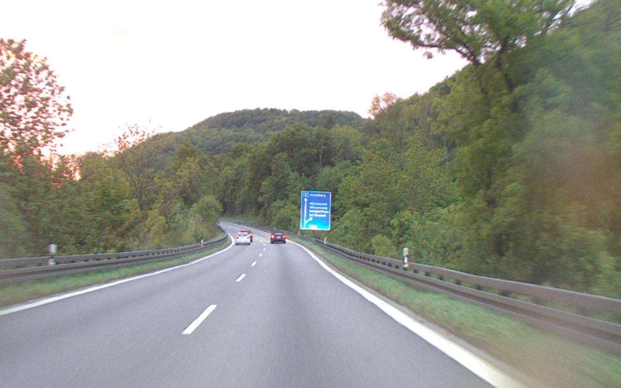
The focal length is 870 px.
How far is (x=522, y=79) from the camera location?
34.8 meters

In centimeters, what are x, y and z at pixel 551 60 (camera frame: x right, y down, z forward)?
(891, -468, 3231)

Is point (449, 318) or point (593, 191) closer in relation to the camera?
point (449, 318)

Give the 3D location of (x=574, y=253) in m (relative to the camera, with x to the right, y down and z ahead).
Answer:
(7.85, 1.69, 25.79)

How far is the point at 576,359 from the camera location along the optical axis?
369 inches

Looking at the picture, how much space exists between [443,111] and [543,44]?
12.8 m

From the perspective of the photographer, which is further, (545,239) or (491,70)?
(491,70)

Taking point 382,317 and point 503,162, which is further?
point 503,162

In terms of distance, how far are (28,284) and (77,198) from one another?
2753 cm

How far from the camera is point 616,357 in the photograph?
877cm

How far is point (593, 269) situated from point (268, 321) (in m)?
13.0

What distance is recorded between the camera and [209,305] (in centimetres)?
1905

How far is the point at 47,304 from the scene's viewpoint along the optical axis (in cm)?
1884

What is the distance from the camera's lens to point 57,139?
4639 cm

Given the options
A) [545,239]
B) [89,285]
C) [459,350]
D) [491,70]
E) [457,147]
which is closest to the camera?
[459,350]

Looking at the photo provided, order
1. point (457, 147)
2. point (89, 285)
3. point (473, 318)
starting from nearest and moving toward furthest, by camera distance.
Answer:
point (473, 318), point (89, 285), point (457, 147)

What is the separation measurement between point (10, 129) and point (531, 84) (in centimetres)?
2782

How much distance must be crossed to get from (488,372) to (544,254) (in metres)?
21.5

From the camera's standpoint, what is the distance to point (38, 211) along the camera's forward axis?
4491cm

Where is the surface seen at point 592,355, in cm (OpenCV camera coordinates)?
(297, 162, 908)

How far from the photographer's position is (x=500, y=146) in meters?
34.0

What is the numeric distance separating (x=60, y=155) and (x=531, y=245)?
27458 mm

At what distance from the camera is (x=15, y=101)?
154 feet
